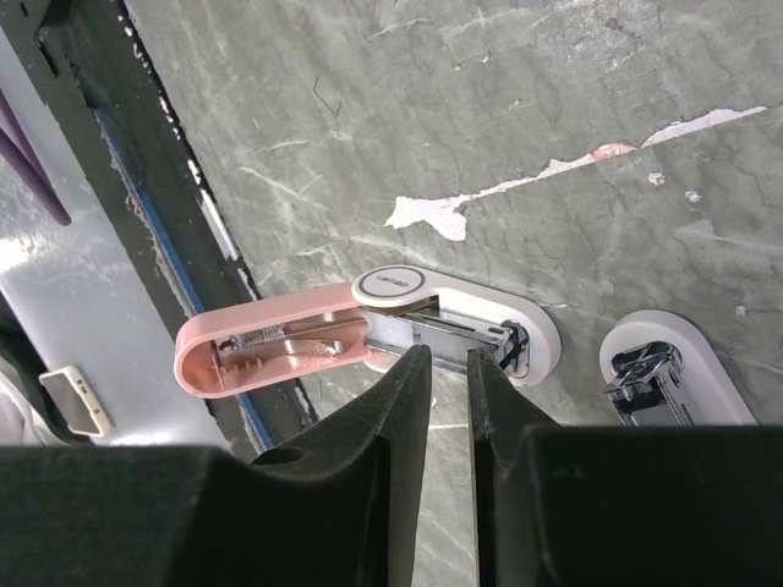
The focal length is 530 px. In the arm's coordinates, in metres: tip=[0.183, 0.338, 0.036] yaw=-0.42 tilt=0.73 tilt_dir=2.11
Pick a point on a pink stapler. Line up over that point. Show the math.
Pink stapler: pixel (259, 343)
Spot straight below the gripper: (478, 336)
Offset right in the image: about -0.052 m
Offset up in the image: about -0.003 m
Image right, in the arm's axes = (cos(yaw), sin(yaw)) = (cos(-0.42), sin(-0.42)) = (0.913, -0.408)
Image up, in the arm's axes = (-sin(yaw), cos(yaw)) = (0.408, 0.913)
Move = offset right * image right + offset up * image up = -0.052 * (0.913, -0.408) + (-0.003) * (0.408, 0.913) = (-0.049, 0.018) m
Goal = tip + move = (0.183, 0.338) + (-0.049, 0.018) = (0.134, 0.356) m
Length of the move = sqrt((-0.049)^2 + 0.018^2) = 0.052 m
Already lined up (within 0.02 m)? 0.052 >= 0.02, so no
